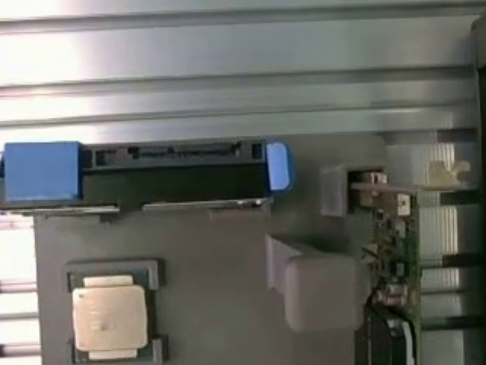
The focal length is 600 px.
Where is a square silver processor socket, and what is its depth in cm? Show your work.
Location: (109, 306)
Endpoints: (109, 276), (109, 359)
Size in the image = 359 - 276 = 83 px
Real size ≈ 5.0 cm
Depth = focal length * real size / size in the image = 600 * 5.0 / 83 = 36.1 cm
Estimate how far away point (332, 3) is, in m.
0.372
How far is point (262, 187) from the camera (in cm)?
21.8
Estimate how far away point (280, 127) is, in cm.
37.3
